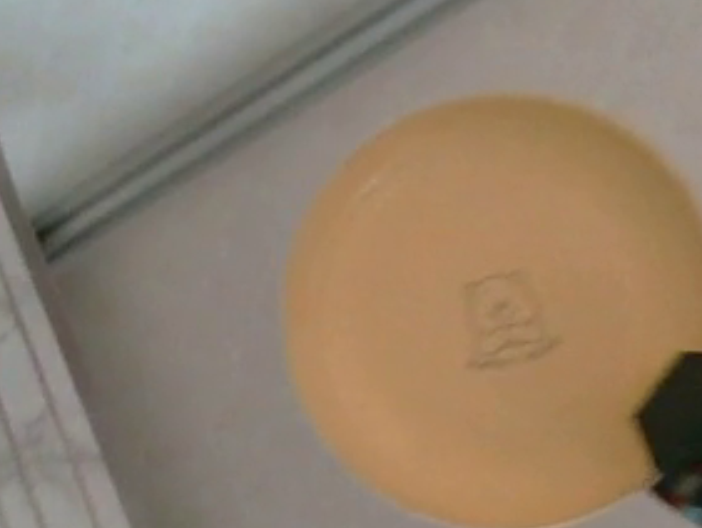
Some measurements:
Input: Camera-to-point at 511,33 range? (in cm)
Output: approximately 73.1 centimeters
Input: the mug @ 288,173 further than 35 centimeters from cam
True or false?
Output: I can't tell, because I don't see any mug.
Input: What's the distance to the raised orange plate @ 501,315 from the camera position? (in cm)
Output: approximately 45.7 centimeters
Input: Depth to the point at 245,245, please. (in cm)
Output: approximately 79.7 centimeters
